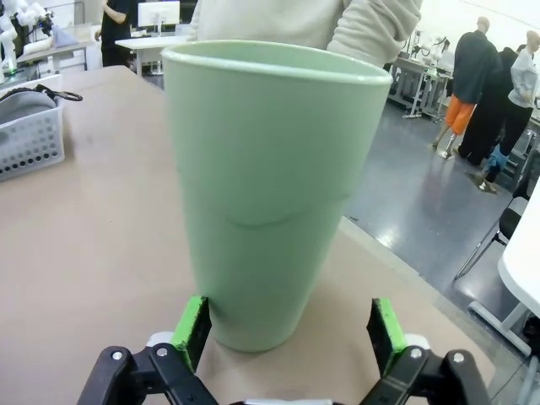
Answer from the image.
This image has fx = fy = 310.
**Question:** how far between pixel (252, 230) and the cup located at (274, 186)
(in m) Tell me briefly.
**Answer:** About 0.02 meters, straight-line.

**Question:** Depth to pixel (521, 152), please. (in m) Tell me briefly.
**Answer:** 3.08 meters or so.

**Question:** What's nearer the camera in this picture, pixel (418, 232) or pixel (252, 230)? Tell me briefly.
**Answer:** Pixel (252, 230) is closest.

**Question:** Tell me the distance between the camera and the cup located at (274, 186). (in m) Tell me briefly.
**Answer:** Estimated at 0.09 meters.

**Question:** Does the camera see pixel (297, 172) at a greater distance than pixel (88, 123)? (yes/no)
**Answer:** no

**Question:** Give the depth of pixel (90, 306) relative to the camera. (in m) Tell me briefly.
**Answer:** Around 0.18 meters.

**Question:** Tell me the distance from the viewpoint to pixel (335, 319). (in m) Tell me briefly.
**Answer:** I'd estimate 0.20 meters.

